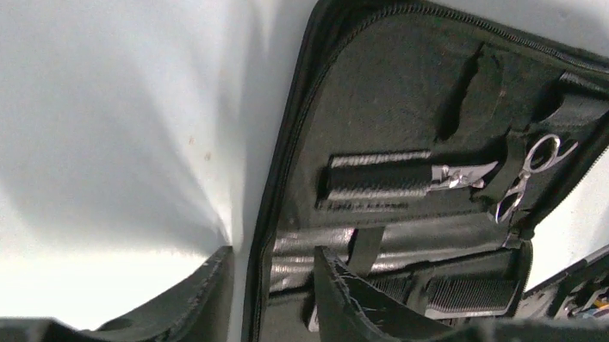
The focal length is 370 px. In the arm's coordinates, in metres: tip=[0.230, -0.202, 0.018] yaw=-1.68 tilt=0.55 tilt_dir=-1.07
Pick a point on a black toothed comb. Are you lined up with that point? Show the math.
Black toothed comb: pixel (471, 295)
Spot straight below the gripper: (273, 254)
Offset right in the picture: about 0.141 m
Offset up in the picture: about -0.084 m
Picture right, in the arm's axes = (cos(yaw), sin(yaw)) = (cos(-1.68), sin(-1.68)) = (-0.109, -0.994)
Picture up, in the arm's axes = (-sin(yaw), cos(yaw)) = (0.994, -0.109)
Move = offset right * picture right + offset up * picture up = 0.141 * (-0.109, -0.994) + (-0.084) * (0.994, -0.109) = (-0.099, -0.131) m
New position = tip + move = (0.230, -0.202) + (-0.099, -0.131) = (0.131, -0.333) m
Distance to move = sqrt((-0.099)^2 + (-0.131)^2) = 0.164 m
Lined up (within 0.02 m)? 0.164 >= 0.02, so no
